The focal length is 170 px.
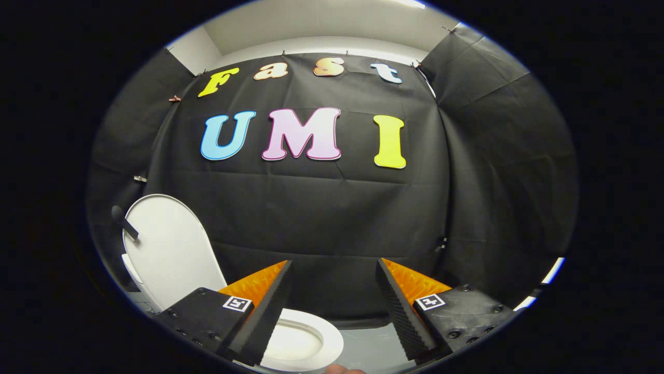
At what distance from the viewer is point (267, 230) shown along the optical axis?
0.71m

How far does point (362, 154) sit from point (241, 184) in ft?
1.95

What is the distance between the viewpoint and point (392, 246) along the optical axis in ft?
2.33

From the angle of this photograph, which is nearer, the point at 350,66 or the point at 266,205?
the point at 266,205

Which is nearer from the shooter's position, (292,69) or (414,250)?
(414,250)

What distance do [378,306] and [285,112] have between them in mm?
1262

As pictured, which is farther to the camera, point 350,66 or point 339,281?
point 350,66

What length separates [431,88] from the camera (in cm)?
80.8

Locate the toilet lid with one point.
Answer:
(168, 249)

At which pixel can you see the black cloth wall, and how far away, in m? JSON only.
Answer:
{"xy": [321, 218], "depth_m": 0.716}

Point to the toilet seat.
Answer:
(306, 340)

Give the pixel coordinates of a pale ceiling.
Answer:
(321,25)

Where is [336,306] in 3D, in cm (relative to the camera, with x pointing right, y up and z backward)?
(-0.1, -64.4, -67.6)

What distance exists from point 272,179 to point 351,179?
358 mm

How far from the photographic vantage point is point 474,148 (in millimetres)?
568

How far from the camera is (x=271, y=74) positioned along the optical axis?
0.81 metres

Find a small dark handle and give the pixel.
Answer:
[123,221]

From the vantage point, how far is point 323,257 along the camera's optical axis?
702 millimetres

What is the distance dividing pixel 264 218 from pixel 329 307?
0.60 meters

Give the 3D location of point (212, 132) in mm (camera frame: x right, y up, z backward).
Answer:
(-737, 417, -752)

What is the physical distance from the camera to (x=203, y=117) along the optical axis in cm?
76.5

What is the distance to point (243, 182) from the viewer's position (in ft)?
2.38
